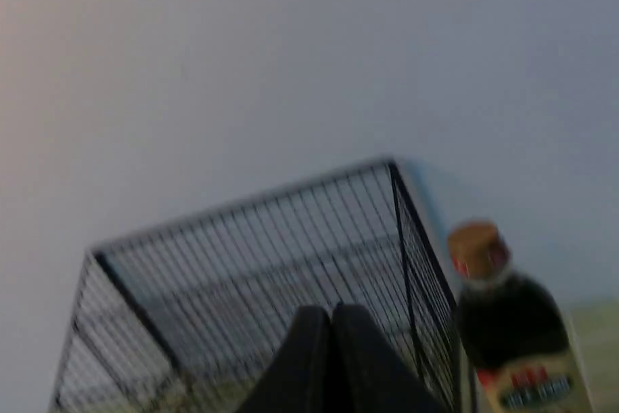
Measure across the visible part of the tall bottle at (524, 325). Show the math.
True size ≈ 6.7 cm
Opposite edges: (462, 348), (561, 312)
Size in the image = sqrt((561 - 462)^2 + (348 - 312)^2) = 105 px
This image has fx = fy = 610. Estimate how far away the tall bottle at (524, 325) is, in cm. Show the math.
Depth = focal length * true size / size in the image = 610 * 6.7 / 105 = 38.9 cm
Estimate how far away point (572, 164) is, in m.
0.56
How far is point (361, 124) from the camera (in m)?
0.57
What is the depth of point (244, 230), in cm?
65.3
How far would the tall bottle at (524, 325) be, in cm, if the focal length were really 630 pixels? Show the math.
Depth = focal length * true size / size in the image = 630 * 6.7 / 105 = 40.2 cm
